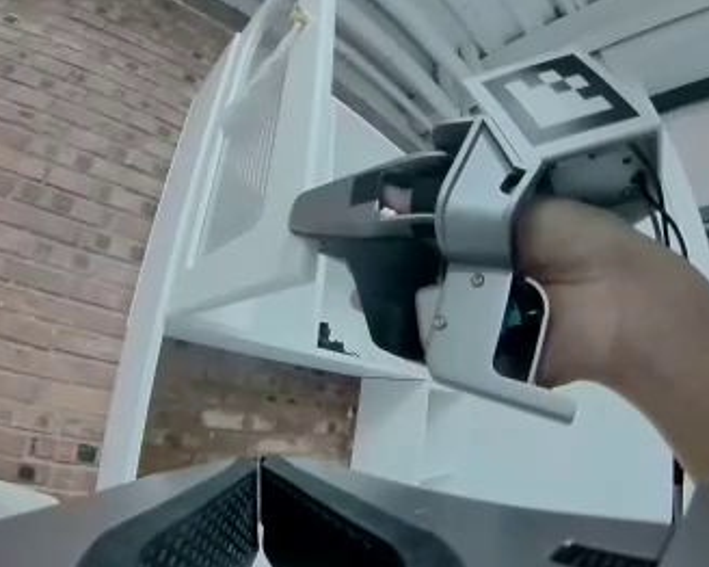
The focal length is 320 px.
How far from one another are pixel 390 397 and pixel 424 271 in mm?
827

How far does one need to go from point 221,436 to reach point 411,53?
196.7cm

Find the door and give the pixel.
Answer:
[262, 167]

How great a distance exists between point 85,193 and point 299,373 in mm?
758

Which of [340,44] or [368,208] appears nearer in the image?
[368,208]

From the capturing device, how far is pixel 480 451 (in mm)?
1034

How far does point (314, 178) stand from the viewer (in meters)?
0.223

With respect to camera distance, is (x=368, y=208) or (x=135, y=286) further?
(x=135, y=286)

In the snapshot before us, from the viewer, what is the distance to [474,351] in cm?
12.1

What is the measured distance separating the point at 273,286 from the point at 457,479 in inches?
42.61

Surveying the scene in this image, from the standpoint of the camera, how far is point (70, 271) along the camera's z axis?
0.517m

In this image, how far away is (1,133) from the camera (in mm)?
416

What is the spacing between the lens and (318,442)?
965mm

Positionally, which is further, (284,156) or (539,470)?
(539,470)

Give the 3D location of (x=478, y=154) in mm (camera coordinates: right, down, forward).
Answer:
(50, -49, 127)

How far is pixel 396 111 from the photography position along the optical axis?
5.528ft

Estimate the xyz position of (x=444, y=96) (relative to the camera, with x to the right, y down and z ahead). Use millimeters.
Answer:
(455, -868, 1482)

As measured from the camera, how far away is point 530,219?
0.123 meters
